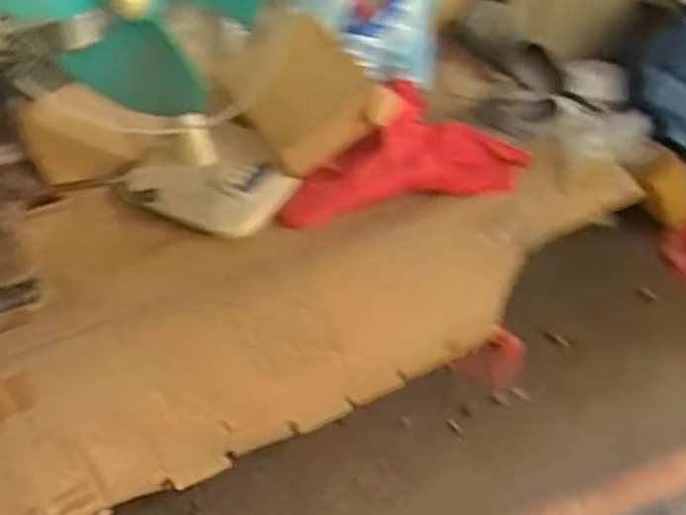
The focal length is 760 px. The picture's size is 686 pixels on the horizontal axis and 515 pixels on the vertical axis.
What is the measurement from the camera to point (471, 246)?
1.295m

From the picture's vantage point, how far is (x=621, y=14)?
178.1cm

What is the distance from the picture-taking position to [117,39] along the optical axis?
3.802ft

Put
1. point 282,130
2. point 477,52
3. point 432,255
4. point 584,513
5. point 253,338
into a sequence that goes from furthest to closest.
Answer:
point 477,52
point 282,130
point 432,255
point 253,338
point 584,513

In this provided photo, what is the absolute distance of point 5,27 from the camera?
48.49 inches

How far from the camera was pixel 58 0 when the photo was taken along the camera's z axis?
115.6 centimetres

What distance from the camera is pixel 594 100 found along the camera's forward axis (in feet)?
5.398

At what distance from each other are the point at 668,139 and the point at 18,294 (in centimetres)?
121.5

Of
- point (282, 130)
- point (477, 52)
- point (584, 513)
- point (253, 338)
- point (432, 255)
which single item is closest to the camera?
point (584, 513)

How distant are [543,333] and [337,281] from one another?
43.2 centimetres

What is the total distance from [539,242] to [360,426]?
17.44 inches

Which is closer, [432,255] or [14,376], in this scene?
[14,376]

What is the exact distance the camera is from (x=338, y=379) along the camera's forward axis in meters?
1.199

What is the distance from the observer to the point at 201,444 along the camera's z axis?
3.662 feet

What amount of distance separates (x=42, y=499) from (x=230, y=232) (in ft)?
1.719

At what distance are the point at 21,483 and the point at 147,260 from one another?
0.398 metres

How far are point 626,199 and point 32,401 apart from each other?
41.07 inches

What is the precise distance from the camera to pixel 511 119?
4.903 ft

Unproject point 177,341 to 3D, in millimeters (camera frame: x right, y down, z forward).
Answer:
(-249, 126, 1146)

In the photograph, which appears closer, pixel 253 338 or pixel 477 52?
pixel 253 338

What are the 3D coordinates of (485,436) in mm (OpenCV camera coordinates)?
(229, 287, 1215)

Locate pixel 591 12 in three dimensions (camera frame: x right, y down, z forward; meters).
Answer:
(0.580, -0.571, 1.759)

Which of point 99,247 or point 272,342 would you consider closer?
point 272,342
